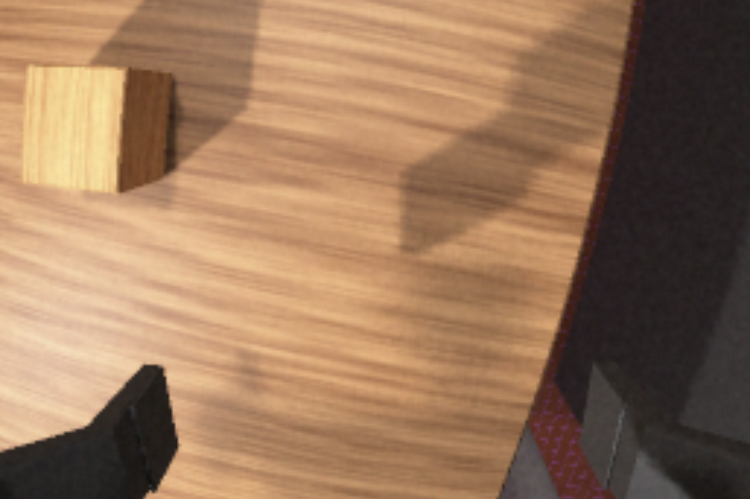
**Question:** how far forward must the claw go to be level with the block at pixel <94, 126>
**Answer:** Approx. 3.1 cm

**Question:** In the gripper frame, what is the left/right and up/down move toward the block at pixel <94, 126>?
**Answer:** 7.8 cm to the left, 6.6 cm up

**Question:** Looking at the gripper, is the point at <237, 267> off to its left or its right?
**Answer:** Left

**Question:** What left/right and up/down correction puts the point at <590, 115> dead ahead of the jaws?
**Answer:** 6.9 cm to the right, 6.7 cm up

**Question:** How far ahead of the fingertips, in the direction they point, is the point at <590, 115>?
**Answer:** Approx. 6.4 cm

